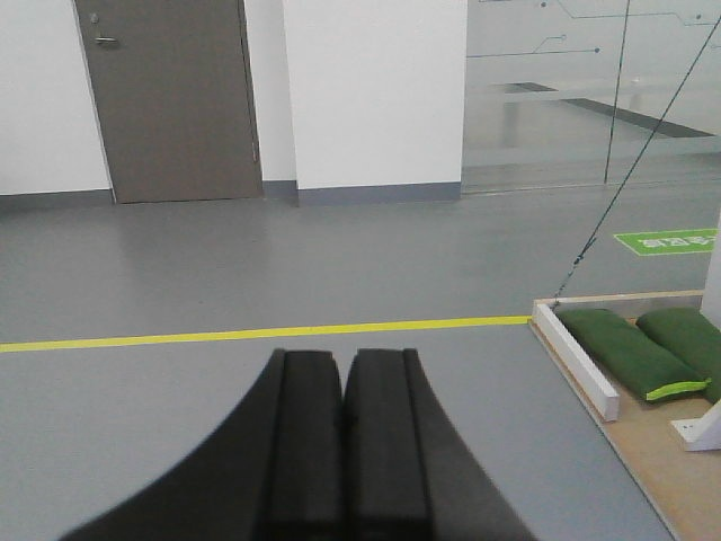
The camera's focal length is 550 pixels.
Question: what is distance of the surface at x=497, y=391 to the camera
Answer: approximately 157.4 cm

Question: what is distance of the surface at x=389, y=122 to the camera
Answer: approximately 308.6 cm

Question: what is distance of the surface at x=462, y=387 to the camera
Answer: approximately 159.8 cm

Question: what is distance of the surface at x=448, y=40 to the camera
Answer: approximately 293.6 cm

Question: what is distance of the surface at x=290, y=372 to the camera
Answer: approximately 11.5 cm

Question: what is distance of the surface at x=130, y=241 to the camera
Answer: approximately 284.6 cm

